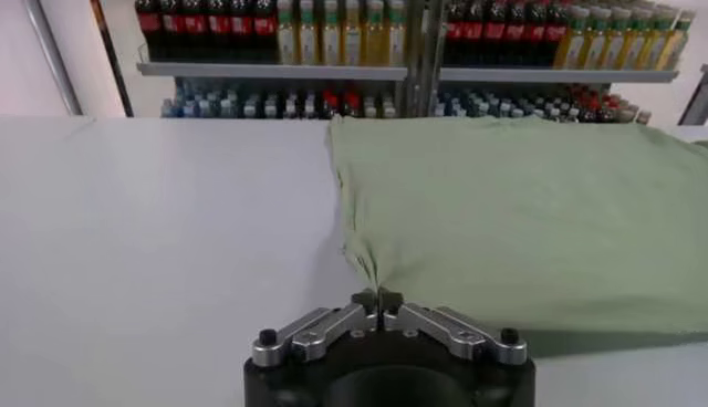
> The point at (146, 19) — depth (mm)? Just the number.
1112
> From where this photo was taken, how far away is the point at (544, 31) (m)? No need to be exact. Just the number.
1.21
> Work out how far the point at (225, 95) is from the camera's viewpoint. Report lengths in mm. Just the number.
1357
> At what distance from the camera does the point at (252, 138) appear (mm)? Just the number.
526
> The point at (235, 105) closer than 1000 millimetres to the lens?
no
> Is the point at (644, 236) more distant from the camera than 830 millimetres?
no
